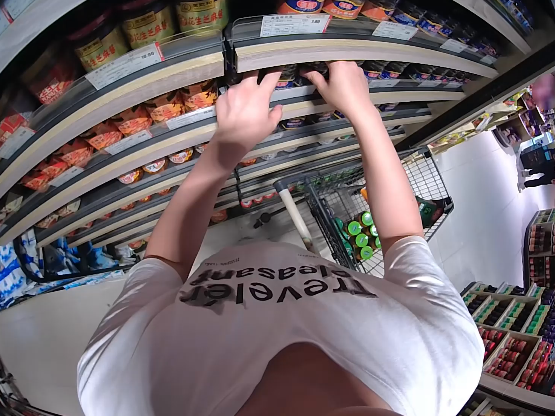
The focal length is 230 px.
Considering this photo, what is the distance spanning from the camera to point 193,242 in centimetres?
36.3

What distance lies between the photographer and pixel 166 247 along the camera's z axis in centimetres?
32.7

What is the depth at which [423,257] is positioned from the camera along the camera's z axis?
0.299 m

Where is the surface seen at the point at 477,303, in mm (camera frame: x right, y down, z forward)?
(1647, 781, 1255)

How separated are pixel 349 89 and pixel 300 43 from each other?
11.6 centimetres

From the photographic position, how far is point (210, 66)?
239mm

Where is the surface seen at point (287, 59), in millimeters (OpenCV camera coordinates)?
(11, -202, 270)

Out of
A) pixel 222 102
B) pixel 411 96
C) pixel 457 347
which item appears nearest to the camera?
pixel 457 347

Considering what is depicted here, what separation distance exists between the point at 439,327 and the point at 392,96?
1.772ft

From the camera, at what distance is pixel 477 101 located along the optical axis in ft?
1.750

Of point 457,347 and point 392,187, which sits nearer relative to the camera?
point 457,347

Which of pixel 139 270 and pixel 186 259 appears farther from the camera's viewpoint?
pixel 186 259

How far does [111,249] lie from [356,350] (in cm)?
125.4

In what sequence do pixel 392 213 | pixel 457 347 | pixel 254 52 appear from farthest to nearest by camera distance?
pixel 392 213 > pixel 254 52 > pixel 457 347

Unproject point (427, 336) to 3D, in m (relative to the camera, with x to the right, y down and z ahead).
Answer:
(0.155, 0.133, 0.176)

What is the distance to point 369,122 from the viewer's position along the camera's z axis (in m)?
0.332

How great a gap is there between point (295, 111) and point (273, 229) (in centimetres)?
106.4

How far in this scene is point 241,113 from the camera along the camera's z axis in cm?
31.6

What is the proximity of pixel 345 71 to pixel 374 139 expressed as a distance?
0.394 ft

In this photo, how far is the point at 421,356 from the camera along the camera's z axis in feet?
0.533

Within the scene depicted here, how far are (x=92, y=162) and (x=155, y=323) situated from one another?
35.4 cm

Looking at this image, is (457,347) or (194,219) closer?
(457,347)

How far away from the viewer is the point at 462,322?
173mm
